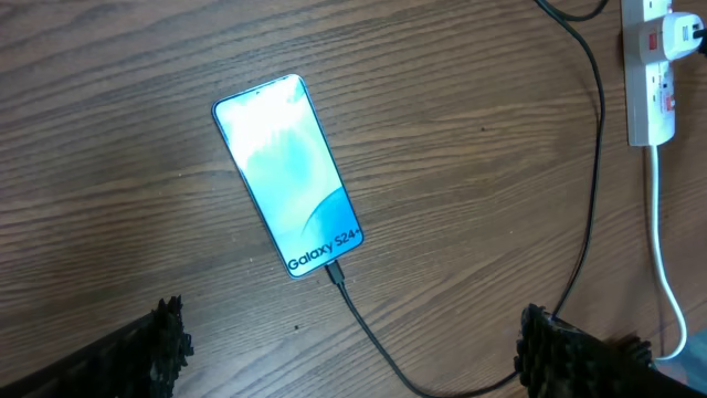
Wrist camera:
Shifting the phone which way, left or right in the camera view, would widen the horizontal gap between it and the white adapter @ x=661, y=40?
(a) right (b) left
b

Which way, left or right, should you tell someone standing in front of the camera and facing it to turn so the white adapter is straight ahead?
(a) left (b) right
a

